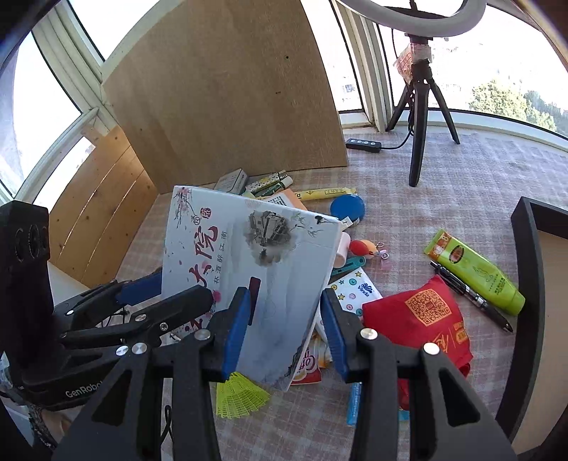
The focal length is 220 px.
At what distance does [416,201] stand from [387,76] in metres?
0.26

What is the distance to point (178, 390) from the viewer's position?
1.88 inches

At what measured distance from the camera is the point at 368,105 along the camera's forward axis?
35.8 cm

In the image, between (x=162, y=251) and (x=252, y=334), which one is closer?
(x=252, y=334)

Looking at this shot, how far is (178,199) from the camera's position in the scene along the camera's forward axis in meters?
0.14

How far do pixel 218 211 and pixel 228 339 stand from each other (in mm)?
80

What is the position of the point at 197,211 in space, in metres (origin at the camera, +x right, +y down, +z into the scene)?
(-0.058, -0.016, 0.136)

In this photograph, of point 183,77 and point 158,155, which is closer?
point 183,77

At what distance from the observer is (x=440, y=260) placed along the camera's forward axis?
0.21 meters

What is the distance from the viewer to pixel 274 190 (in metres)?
0.37

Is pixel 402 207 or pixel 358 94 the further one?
pixel 358 94

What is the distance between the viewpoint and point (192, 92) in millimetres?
324

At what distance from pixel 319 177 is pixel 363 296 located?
0.749 feet

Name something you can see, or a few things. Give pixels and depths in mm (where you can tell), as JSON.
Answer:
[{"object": "green tube", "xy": [475, 273]}, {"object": "tan floor", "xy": [553, 283]}, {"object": "red pouch", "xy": [418, 312], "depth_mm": 158}]

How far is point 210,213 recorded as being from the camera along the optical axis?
13.2cm

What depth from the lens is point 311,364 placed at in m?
0.20

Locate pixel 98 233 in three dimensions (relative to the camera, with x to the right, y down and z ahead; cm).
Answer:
(-50.4, -0.7, 43.0)

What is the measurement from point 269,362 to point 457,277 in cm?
22.3
